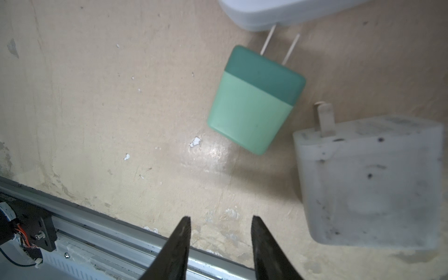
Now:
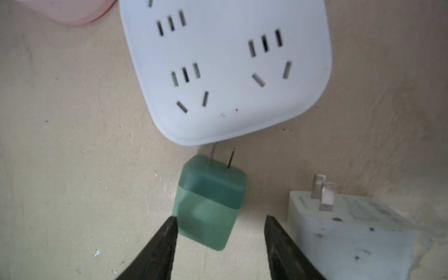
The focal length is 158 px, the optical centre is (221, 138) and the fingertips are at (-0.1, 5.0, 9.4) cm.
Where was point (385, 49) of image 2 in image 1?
out of view
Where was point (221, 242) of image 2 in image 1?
[262, 144]
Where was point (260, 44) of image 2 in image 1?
out of view
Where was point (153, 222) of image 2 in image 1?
[183, 132]
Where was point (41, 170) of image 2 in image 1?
[78, 66]
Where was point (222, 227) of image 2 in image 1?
[267, 124]
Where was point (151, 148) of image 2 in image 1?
[191, 43]
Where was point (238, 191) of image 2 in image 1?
[295, 81]
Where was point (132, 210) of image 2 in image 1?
[163, 116]
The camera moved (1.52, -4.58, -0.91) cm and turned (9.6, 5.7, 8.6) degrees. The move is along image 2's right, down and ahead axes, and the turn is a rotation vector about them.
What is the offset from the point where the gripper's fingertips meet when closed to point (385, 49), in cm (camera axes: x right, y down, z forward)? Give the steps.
In image 1: out of view, so can't triangulate
Estimated depth ≈ 8.8 cm
Right of the camera ≈ 9.2 cm
Down from the camera ≈ -4.6 cm
From the fingertips = (right, down, depth) − fingertips = (9.2, -4.6, 8.8) − (-0.1, 5.0, 9.4) = (9.3, -9.6, -0.6) cm
Is that point where the fingertips would close? no
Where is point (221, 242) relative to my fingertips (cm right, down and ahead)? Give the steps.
In image 1: (262, 144)
Lens distortion: small, but non-square pixels can throw off triangulation
Estimated depth ≈ 9.9 cm
Right of the camera ≈ 0.0 cm
Down from the camera ≈ 6.1 cm
From the fingertips = (right, down, depth) − fingertips = (0.0, 6.1, 9.9) − (-0.1, 5.0, 9.4) = (0.1, 1.1, 0.5) cm
Is that point where the fingertips would close? maybe
